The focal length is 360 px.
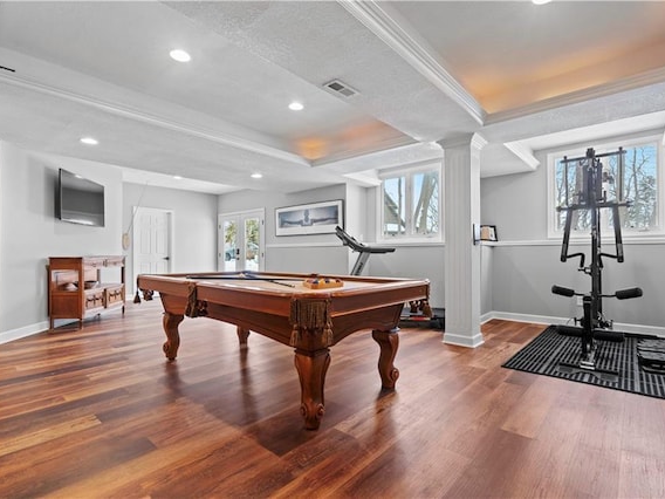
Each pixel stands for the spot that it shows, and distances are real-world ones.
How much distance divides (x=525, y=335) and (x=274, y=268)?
4728 millimetres

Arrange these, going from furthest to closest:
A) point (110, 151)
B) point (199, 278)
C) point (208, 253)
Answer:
point (208, 253) → point (110, 151) → point (199, 278)

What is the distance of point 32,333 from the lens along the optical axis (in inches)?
170

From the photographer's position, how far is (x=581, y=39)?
8.58 feet

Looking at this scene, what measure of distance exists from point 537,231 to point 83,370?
18.6 feet

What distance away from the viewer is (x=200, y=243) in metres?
8.87

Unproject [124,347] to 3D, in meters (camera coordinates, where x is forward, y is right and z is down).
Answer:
(3.75, -2.21, 1.04)

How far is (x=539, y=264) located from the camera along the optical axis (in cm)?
513

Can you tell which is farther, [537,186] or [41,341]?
[537,186]

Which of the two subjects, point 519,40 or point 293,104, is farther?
point 293,104

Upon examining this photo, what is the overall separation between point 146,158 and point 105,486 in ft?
13.2

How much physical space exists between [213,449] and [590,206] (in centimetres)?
384

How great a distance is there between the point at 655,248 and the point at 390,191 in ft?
11.8

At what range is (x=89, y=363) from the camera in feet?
10.4

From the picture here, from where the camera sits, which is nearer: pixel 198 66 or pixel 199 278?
pixel 198 66

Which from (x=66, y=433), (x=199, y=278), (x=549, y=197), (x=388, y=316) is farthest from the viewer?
(x=549, y=197)

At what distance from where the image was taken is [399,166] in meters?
6.07

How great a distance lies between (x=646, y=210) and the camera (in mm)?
4538

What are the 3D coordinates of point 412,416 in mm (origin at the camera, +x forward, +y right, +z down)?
(2178, 483, 1009)

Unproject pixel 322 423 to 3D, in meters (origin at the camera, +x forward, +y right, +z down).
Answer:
(2.09, -0.06, 1.02)

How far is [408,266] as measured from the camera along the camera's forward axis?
19.5ft

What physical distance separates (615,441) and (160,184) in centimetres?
836

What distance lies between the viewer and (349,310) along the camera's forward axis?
205 centimetres
